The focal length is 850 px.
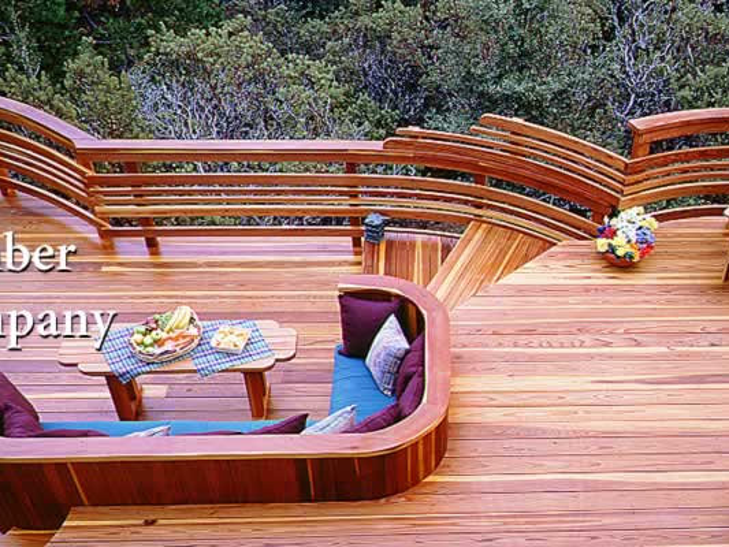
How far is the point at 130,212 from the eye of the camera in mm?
5763

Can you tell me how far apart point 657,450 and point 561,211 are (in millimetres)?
2106

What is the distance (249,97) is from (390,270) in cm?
521

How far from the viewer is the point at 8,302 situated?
5611 millimetres

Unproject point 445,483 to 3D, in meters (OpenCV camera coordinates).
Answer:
(0.37, 0.95, 3.82)

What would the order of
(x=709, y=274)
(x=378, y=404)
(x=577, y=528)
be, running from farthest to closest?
(x=709, y=274) > (x=378, y=404) > (x=577, y=528)

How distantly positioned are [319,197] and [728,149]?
8.86 ft

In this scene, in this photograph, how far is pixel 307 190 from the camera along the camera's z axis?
5800 mm

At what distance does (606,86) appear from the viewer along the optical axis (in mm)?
10082

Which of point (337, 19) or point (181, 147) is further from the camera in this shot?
point (337, 19)

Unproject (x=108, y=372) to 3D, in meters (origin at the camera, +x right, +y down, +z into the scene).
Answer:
(-1.23, 0.48, 4.32)

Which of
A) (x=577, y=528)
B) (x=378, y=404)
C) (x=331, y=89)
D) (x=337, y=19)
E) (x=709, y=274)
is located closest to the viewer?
(x=577, y=528)

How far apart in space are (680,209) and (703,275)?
2.10 feet

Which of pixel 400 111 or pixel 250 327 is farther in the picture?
pixel 400 111

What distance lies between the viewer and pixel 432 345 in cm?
394

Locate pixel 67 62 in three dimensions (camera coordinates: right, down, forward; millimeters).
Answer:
(-3623, -2615, 11022)

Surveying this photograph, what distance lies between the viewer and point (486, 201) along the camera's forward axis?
5.66 m

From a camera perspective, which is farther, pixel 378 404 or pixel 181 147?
pixel 181 147

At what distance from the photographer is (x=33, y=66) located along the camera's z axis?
11.8m

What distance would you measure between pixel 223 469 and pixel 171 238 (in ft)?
9.17

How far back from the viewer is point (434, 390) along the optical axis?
3.71 meters

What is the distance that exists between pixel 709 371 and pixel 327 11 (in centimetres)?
977

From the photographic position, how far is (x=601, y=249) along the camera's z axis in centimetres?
518
